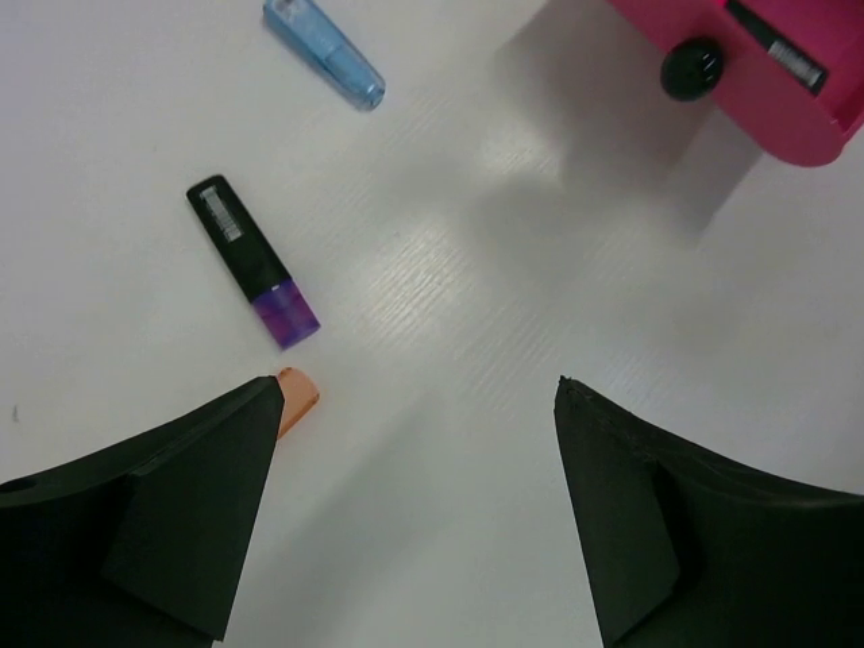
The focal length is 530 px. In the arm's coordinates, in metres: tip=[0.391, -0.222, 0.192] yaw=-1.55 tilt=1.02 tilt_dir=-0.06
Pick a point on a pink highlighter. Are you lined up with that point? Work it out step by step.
Pink highlighter: at (778, 64)
Going straight down, the gripper lands at: (389, 395)
Gap right in the picture ≈ 0.188 m
Gap up in the picture ≈ 0.160 m
Picture right, in the arm's axes = (cos(yaw), sin(yaw)) = (cos(-1.55), sin(-1.55)) = (0.021, -1.000)
Picture up, in the arm's axes = (-sin(yaw), cos(yaw)) = (1.000, 0.021)
Move = gap right · picture right + gap up · picture up = 0.188 · (0.021, -1.000) + 0.160 · (1.000, 0.021) = (0.164, -0.185) m
Target = tip + move = (0.391, -0.222) + (0.164, -0.185) = (0.555, -0.407) m
Distance to move = √(0.164² + (-0.185)²) = 0.247 m
Lined up (within 0.02 m)? 0.247 ≥ 0.02, so no
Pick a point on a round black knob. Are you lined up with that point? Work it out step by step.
Round black knob: at (691, 73)
Going straight down, the gripper lands at: (389, 395)
Gap right in the picture ≈ 0.152 m
Gap up in the picture ≈ 0.162 m
Picture right, in the arm's axes = (cos(yaw), sin(yaw)) = (cos(-1.55), sin(-1.55)) = (0.021, -1.000)
Picture up, in the arm's axes = (-sin(yaw), cos(yaw)) = (1.000, 0.021)
Move = gap right · picture right + gap up · picture up = 0.152 · (0.021, -1.000) + 0.162 · (1.000, 0.021) = (0.165, -0.149) m
Target = tip + move = (0.391, -0.222) + (0.165, -0.149) = (0.556, -0.371) m
Distance to move = √(0.165² + (-0.149)²) = 0.222 m
Lined up (within 0.02 m)? 0.222 ≥ 0.02, so no
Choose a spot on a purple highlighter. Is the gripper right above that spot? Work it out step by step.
Purple highlighter: at (265, 282)
Going straight down, the gripper lands at: (389, 395)
Gap right in the picture ≈ -0.070 m
Gap up in the picture ≈ 0.063 m
Picture right, in the arm's axes = (cos(yaw), sin(yaw)) = (cos(-1.55), sin(-1.55)) = (0.021, -1.000)
Picture up, in the arm's axes = (-sin(yaw), cos(yaw)) = (1.000, 0.021)
Move = gap right · picture right + gap up · picture up = -0.070 · (0.021, -1.000) + 0.063 · (1.000, 0.021) = (0.062, 0.071) m
Target = tip + move = (0.391, -0.222) + (0.062, 0.071) = (0.453, -0.151) m
Distance to move = √(0.062² + 0.071²) = 0.094 m
Lined up (within 0.02 m)? 0.094 ≥ 0.02, so no
